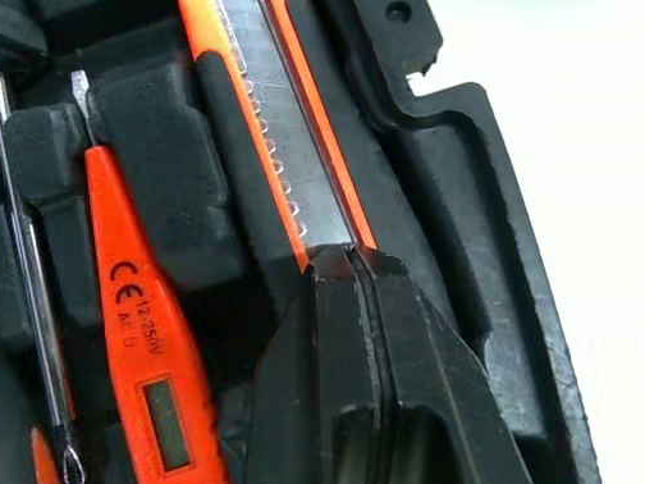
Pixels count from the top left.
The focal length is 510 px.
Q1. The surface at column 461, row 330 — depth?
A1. Estimated at 10.0 centimetres.

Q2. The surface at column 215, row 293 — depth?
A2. Estimated at 10.3 centimetres.

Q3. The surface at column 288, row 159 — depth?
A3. Estimated at 10.5 centimetres.

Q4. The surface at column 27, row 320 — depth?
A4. Estimated at 10.0 centimetres.

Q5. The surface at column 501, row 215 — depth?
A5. Estimated at 9.8 centimetres.

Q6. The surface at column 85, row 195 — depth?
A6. Estimated at 10.5 centimetres.

